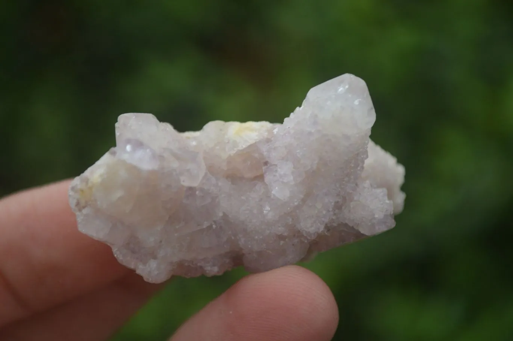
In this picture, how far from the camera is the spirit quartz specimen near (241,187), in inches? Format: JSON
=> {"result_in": 4.4}
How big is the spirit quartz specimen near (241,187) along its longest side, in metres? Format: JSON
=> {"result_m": 0.047}
